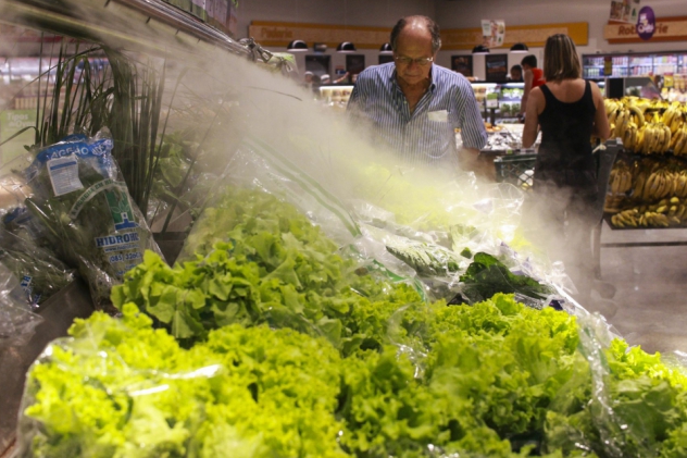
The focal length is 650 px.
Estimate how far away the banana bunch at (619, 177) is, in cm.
660.2
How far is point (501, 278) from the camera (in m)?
1.84
